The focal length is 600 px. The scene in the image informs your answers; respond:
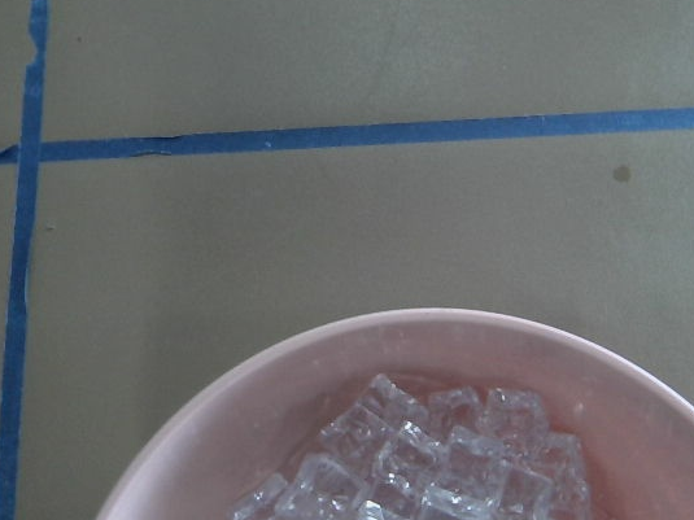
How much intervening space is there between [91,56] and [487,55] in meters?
0.193

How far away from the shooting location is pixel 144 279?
0.277 m

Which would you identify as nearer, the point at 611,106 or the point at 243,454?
the point at 243,454

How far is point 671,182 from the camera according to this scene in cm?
27.2

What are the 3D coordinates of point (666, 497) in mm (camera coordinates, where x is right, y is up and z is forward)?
(100, -75, 185)

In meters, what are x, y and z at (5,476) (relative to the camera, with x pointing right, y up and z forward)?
(-0.149, -0.095, 0.263)

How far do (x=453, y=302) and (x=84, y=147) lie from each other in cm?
18.9

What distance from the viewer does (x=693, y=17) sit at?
28.7 cm

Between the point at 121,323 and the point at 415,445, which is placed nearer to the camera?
the point at 415,445

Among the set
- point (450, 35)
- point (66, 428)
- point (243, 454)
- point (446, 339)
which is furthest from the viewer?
point (450, 35)

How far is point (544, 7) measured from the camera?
29.2cm

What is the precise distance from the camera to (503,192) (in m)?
0.275

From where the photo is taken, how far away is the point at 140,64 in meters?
0.297

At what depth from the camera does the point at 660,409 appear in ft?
0.530

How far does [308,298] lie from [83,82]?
15.4cm

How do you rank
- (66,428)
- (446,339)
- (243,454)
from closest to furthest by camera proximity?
(446,339) → (243,454) → (66,428)

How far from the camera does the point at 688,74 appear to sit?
0.924 feet

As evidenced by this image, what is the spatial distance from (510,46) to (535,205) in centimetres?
8.0

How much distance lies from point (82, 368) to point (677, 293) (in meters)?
0.267

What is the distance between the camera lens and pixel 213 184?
283mm

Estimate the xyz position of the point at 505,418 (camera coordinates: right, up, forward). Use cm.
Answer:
(5.7, -5.7, 21.5)

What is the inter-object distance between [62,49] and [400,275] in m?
0.201

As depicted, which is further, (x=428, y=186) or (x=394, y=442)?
(x=428, y=186)
